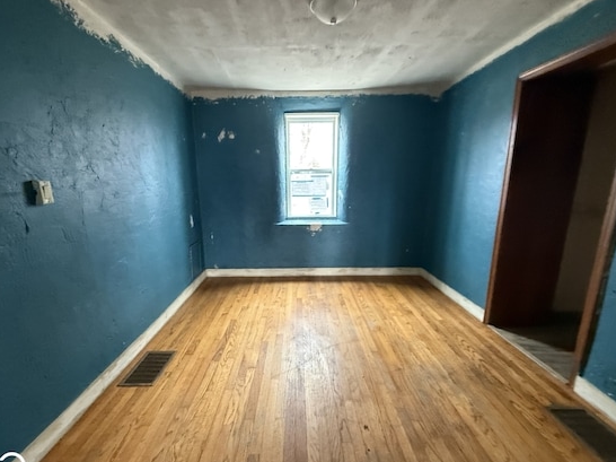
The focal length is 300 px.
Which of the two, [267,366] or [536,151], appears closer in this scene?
[267,366]

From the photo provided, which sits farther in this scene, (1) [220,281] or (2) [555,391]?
(1) [220,281]

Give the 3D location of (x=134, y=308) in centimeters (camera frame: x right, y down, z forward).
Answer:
(-128, 58, 210)

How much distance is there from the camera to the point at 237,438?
1395mm

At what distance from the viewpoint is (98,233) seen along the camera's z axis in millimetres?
1736

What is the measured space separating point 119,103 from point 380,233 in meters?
3.03

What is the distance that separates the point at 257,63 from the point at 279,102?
3.13ft

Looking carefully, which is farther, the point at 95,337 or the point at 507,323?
the point at 507,323

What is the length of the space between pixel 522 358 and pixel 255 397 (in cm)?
188

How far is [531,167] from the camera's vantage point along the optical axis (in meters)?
2.37

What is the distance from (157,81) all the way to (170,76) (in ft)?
1.17

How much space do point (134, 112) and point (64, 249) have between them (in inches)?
48.5

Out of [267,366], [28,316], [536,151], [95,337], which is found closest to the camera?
[28,316]

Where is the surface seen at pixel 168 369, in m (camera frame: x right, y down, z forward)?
(-0.95, 0.94, 1.92)

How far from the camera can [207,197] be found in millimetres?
3682

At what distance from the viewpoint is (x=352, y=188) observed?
3.78m

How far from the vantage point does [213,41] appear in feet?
7.12

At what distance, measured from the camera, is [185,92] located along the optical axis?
3355mm

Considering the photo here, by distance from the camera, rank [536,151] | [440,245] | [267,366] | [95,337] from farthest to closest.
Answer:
[440,245]
[536,151]
[267,366]
[95,337]

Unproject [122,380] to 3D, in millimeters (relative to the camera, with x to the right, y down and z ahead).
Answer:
(-1201, 963, 1811)

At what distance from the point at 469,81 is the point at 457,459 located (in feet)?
10.1

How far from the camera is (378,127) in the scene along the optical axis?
366cm

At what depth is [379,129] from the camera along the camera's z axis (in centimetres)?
366
